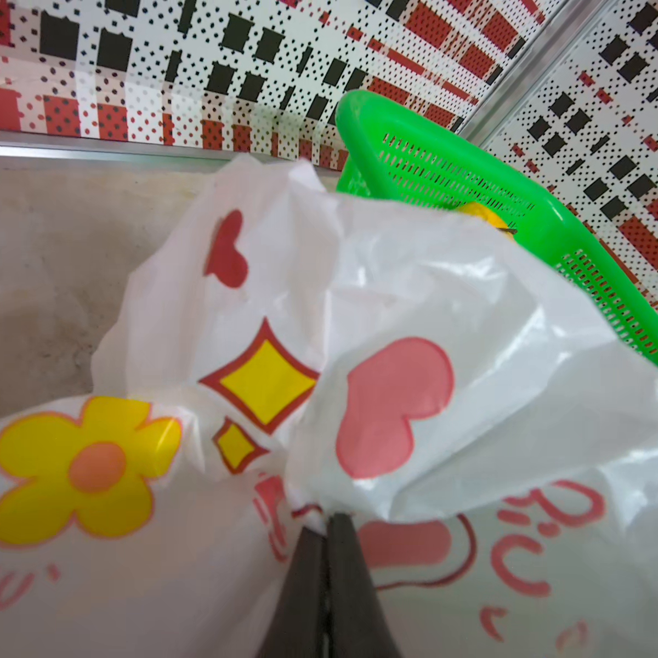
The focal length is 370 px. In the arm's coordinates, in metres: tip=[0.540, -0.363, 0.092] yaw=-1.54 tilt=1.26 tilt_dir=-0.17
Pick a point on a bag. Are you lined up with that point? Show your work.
Bag: at (346, 355)
Spot straight below the gripper: (221, 583)
Error right in the image ~ -0.013 m, ignoring height (the point only appears right of the landing spot because of the viewpoint)
Error up in the image ~ 0.029 m
Image right, in the arm's axes = (cos(yaw), sin(yaw)) = (cos(-1.54), sin(-1.54)) = (0.031, -1.000)
Image up, in the arm's axes = (-sin(yaw), cos(yaw)) = (1.000, 0.031)
Move = error right * image right + error up * image up = -0.013 * (0.031, -1.000) + 0.029 * (1.000, 0.031) = (0.029, 0.014) m
New position = tip + move = (0.540, -0.363) + (0.029, 0.014) = (0.569, -0.349) m
Distance to move = sqrt(0.029**2 + 0.014**2) = 0.032 m
Lined up (within 0.02 m)? 0.032 >= 0.02, so no
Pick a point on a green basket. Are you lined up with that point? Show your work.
Green basket: at (412, 163)
Spot straight below the gripper: (221, 583)
Error right in the image ~ 0.084 m
Error up in the image ~ 0.272 m
Image right, in the arm's axes = (cos(yaw), sin(yaw)) = (cos(-1.54), sin(-1.54)) = (0.031, -1.000)
Image up, in the arm's axes = (-sin(yaw), cos(yaw)) = (1.000, 0.031)
Move = error right * image right + error up * image up = 0.084 * (0.031, -1.000) + 0.272 * (1.000, 0.031) = (0.275, -0.076) m
New position = tip + move = (0.540, -0.363) + (0.275, -0.076) = (0.815, -0.439) m
Distance to move = sqrt(0.275**2 + (-0.076)**2) = 0.285 m
Lined up (within 0.02 m)? 0.285 >= 0.02, so no
